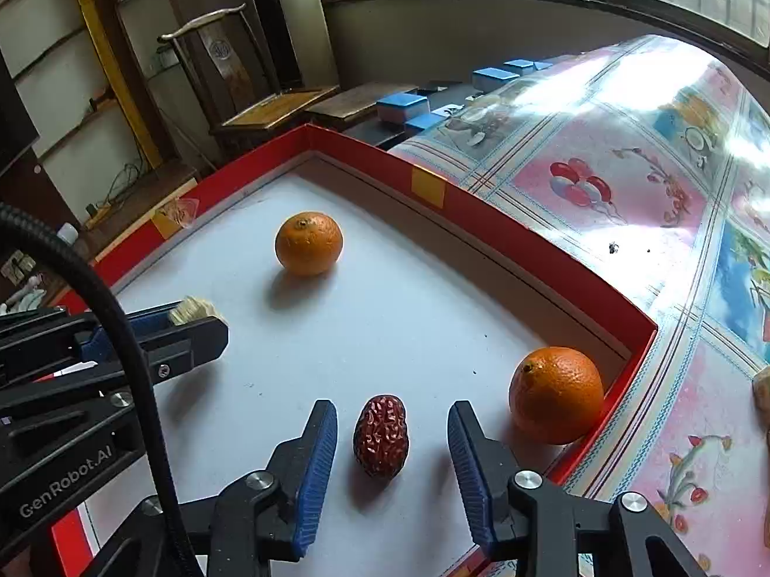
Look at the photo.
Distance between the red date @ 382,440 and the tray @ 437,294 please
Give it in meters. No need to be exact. around 0.08m
